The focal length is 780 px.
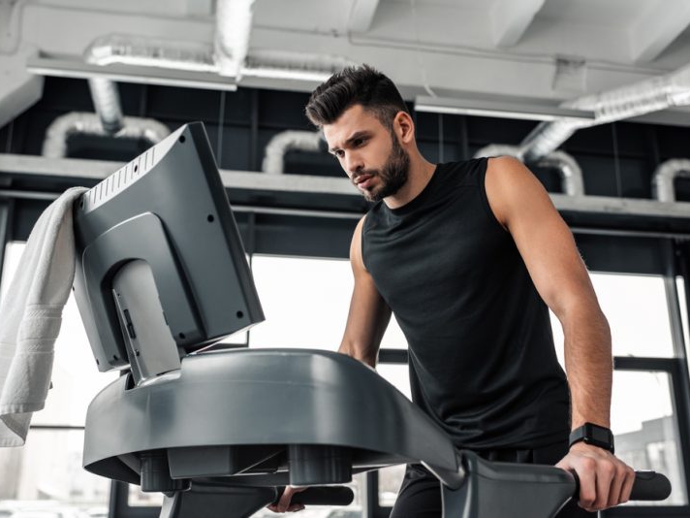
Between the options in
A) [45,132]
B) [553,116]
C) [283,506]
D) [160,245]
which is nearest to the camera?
[160,245]

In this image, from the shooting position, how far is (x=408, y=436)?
2.09ft

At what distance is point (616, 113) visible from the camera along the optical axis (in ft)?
14.3

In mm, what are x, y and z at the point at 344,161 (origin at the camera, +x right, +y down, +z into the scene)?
(-1, -168, 1344)

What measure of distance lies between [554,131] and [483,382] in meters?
3.60

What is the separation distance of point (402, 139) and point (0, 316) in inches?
28.9

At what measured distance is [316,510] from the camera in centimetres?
442

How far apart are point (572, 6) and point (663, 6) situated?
525 mm

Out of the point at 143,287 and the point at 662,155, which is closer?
the point at 143,287

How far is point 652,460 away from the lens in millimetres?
4878

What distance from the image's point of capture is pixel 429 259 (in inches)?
51.9

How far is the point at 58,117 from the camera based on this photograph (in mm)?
4627

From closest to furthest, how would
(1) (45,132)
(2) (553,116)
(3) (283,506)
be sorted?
1. (3) (283,506)
2. (2) (553,116)
3. (1) (45,132)

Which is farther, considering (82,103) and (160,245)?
(82,103)

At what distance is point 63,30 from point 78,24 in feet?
0.32

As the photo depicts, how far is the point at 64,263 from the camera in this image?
99 cm

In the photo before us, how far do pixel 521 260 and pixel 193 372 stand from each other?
750 mm

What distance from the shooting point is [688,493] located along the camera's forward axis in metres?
4.79

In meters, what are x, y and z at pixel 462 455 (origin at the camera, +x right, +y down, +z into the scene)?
(0.10, 0.17, 0.68)

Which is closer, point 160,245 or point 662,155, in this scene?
point 160,245

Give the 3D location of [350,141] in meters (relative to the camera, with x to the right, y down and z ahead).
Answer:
(0.01, -0.20, 1.31)

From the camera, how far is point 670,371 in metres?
5.01

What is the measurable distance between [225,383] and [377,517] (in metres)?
3.97
